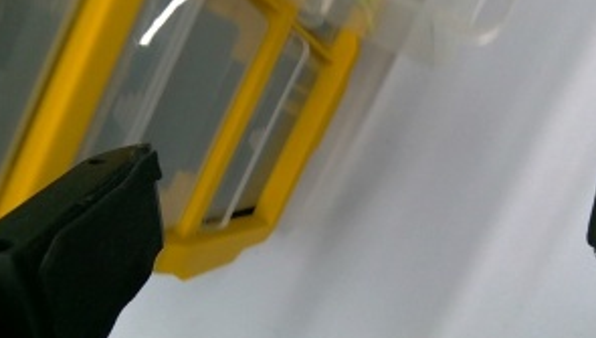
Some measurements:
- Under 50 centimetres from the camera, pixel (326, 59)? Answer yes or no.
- Yes
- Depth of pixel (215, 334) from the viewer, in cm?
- The depth is 35.1 centimetres.
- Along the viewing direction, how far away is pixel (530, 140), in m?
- Looks like 0.278 metres.
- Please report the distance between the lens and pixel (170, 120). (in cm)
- Close to 18.3 centimetres.
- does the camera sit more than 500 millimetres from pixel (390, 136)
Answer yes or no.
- No
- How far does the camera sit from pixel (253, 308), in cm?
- 34.1 centimetres.
